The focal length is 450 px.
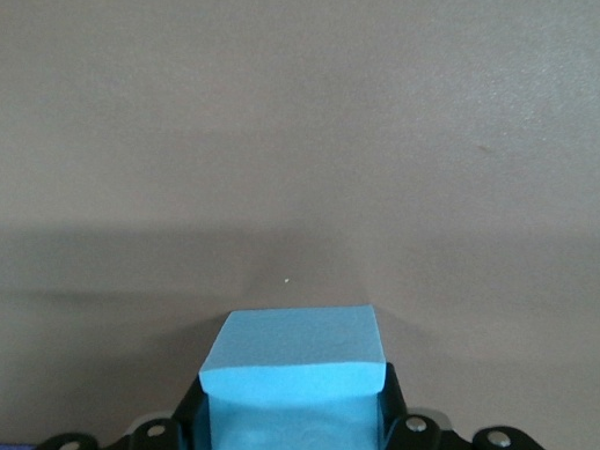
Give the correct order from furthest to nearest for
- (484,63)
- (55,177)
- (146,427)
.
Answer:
(55,177), (484,63), (146,427)

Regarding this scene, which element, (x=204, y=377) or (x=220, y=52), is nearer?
(x=204, y=377)

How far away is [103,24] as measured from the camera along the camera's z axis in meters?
0.185

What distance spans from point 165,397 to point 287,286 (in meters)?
0.075

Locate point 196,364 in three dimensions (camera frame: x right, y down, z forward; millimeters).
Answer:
(-45, 61, 199)

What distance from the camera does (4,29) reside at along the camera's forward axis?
7.42 inches

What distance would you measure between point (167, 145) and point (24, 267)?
0.083 m

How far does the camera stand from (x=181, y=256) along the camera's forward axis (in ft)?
0.635

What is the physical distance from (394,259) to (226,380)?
0.285 ft

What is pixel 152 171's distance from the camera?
0.190 m

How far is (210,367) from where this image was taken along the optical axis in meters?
0.135

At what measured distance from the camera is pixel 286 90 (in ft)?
0.596

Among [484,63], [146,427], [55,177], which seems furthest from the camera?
[55,177]

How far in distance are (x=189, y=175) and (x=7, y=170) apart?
78 mm

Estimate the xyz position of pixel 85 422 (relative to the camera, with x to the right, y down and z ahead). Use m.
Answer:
(-0.097, 0.089, 0.207)

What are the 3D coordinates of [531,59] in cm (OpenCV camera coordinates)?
(9.2, -6.6, 17.2)

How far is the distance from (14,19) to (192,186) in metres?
0.099

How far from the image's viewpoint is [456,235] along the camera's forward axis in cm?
18.3

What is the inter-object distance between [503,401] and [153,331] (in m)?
0.156

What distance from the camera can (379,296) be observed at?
188mm

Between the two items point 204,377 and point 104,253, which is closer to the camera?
point 204,377

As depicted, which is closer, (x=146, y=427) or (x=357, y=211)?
(x=146, y=427)

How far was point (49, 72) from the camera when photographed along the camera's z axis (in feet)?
0.620
